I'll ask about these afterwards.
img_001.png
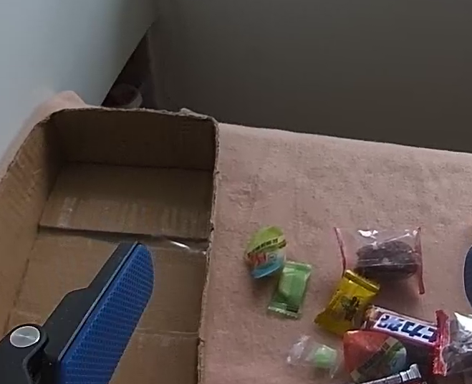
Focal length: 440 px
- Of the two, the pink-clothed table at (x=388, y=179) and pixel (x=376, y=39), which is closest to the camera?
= pink-clothed table at (x=388, y=179)
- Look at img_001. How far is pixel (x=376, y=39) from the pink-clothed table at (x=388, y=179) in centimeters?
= 48.6
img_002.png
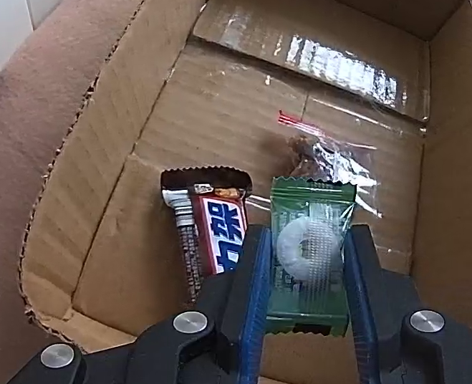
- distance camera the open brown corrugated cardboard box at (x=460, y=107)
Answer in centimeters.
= 21.9
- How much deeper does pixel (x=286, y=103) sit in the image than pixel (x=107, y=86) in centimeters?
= 7.6
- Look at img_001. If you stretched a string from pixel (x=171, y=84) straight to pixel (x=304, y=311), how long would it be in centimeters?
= 74.2
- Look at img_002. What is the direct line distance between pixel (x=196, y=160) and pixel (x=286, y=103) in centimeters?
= 6.2
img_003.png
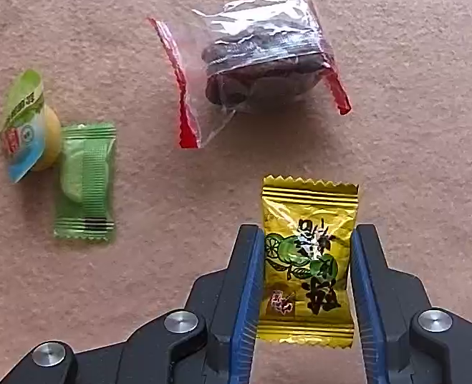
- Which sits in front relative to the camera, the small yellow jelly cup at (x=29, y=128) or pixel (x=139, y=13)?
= small yellow jelly cup at (x=29, y=128)
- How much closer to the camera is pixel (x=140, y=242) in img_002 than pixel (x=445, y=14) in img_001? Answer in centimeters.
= 50.8
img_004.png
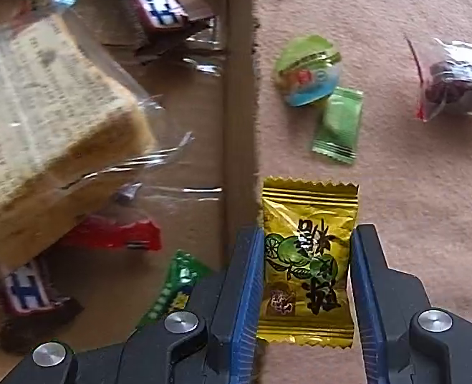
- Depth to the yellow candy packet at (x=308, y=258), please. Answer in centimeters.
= 12.3
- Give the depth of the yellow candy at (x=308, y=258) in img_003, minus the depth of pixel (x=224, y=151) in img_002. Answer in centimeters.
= -10.1
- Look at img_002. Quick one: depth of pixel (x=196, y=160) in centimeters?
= 21.8
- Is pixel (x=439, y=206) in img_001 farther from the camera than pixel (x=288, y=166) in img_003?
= yes
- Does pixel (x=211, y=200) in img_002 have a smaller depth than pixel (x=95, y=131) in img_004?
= no
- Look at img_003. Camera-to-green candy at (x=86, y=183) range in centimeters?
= 16.7
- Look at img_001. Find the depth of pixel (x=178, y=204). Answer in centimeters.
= 38.1
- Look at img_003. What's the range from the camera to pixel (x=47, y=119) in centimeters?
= 15.4
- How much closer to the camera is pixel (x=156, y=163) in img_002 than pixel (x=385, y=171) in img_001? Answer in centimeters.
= 19.5
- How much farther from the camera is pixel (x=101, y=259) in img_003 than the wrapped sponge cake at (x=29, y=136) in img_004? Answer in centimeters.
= 2.6
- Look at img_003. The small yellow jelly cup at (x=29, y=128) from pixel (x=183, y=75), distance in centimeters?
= 6.2
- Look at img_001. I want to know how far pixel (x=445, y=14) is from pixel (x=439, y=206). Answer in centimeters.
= 51.4
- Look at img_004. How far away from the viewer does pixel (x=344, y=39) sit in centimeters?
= 26.0
